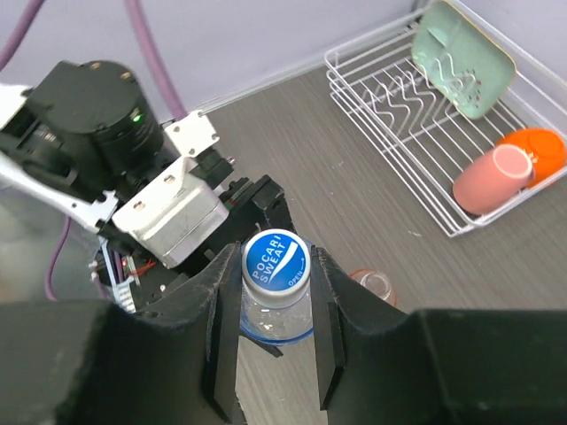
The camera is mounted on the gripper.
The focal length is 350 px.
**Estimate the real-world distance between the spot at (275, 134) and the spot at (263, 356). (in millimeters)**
415

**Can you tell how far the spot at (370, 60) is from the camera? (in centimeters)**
76

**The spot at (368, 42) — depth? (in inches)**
31

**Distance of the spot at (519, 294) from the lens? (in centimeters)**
54

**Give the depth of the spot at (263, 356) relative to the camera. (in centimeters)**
53

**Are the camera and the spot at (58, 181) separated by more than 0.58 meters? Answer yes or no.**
No

